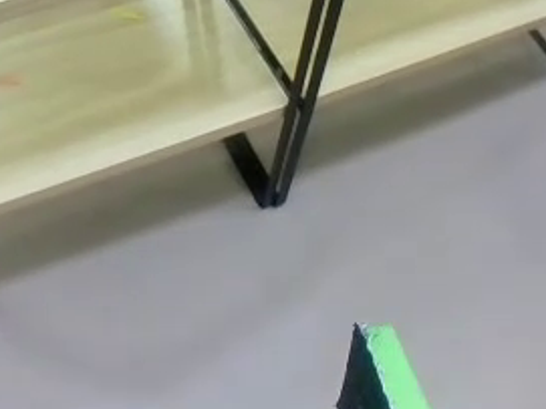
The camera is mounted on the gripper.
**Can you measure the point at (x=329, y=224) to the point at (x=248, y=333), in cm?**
12.9 centimeters

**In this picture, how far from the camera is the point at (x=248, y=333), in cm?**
61.8 centimeters

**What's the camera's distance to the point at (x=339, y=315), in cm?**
63.7 centimeters

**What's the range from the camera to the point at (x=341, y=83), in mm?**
549 millimeters

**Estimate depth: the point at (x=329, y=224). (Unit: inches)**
26.6 inches

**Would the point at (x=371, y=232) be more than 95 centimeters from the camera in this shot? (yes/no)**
No

